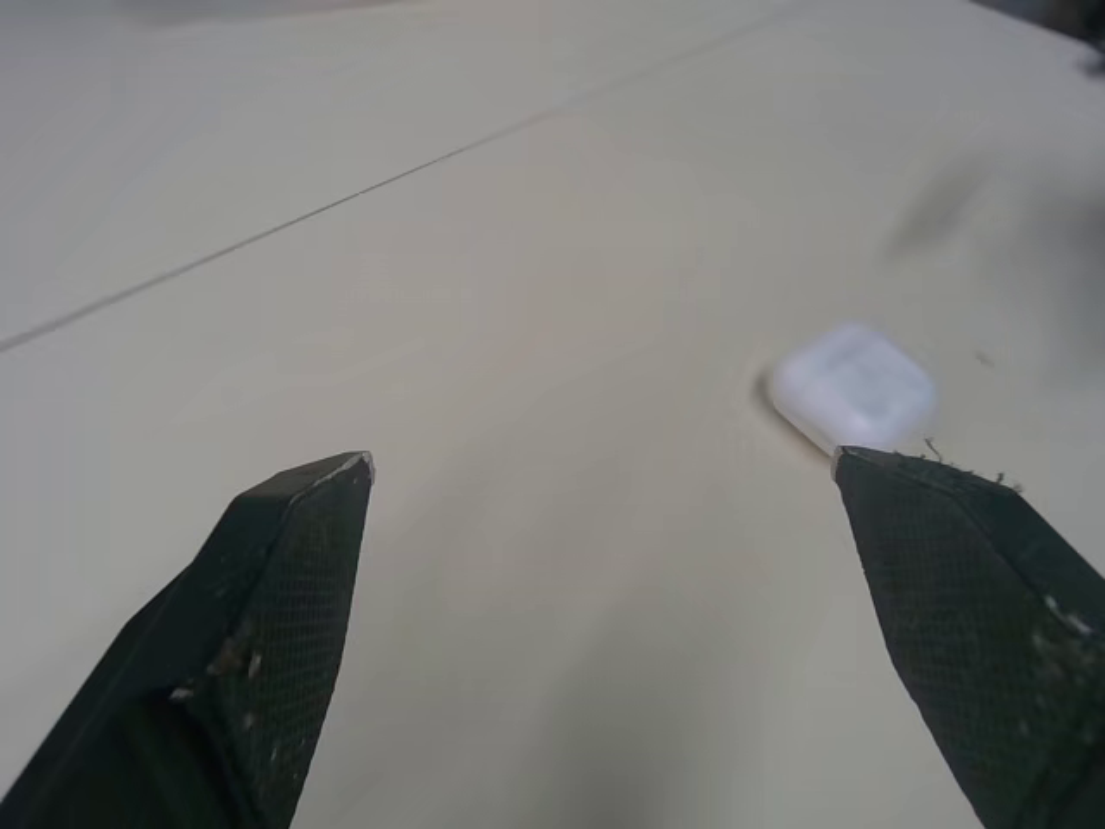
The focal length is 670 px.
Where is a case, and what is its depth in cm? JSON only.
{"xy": [853, 386], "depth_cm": 22.8}
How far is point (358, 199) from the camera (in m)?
0.262
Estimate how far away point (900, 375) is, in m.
0.234
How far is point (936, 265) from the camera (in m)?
0.296
